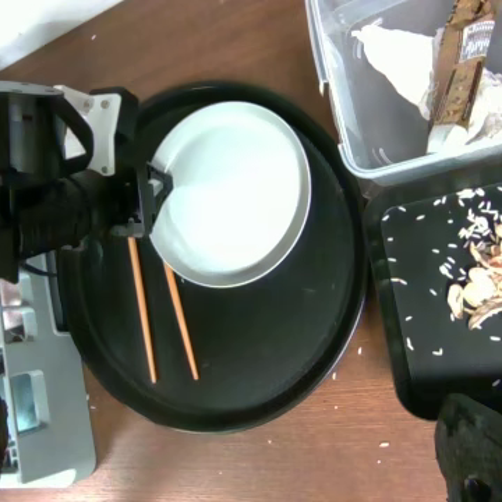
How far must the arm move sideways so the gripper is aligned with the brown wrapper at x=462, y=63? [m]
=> From here, 0.186 meters to the right.
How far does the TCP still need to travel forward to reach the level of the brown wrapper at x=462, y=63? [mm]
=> Looks like 306 millimeters.
